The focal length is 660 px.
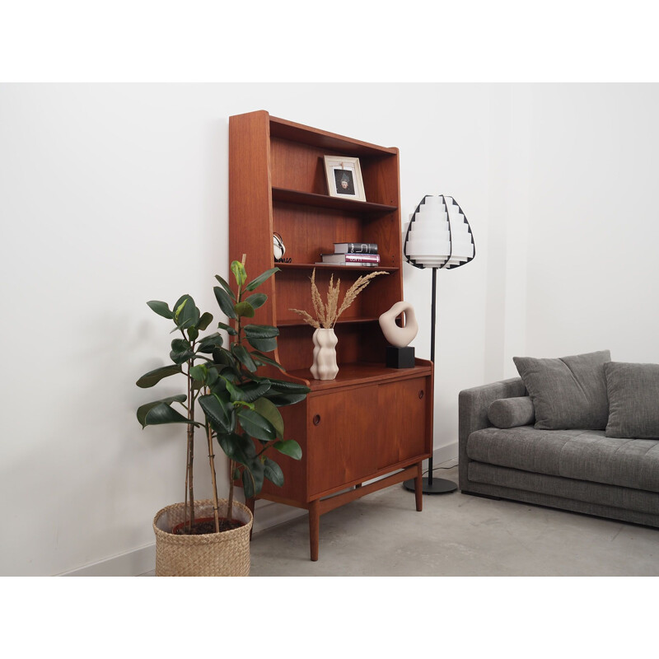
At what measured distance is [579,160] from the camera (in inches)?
224

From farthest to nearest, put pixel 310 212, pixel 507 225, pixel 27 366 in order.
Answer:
pixel 507 225
pixel 310 212
pixel 27 366

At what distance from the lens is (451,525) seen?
365cm

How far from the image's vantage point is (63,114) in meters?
2.65

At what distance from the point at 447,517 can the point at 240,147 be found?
91.1 inches

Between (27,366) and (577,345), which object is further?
(577,345)

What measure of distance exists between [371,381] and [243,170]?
4.11 ft

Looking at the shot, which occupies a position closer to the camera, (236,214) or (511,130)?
(236,214)

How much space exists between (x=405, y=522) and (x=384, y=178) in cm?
201

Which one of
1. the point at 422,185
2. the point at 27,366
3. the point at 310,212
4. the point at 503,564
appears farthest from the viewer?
the point at 422,185

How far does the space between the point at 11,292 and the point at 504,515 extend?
9.26ft

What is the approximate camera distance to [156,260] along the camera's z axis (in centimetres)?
302

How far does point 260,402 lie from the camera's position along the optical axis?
2.69 m

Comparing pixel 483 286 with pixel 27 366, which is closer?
pixel 27 366

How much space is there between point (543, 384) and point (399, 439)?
1112 mm

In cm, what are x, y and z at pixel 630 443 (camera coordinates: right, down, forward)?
(170, 64, 373)

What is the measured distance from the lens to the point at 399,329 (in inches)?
150

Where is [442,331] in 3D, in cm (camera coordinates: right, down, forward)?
(87, 2, 508)

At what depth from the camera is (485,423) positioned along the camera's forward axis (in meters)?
4.22

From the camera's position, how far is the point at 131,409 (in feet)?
9.59

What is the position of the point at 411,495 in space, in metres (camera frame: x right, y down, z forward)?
(0.52, 1.06, 4.22)

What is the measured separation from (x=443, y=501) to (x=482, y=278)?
7.09 feet

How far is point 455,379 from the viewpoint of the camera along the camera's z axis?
5.23 metres
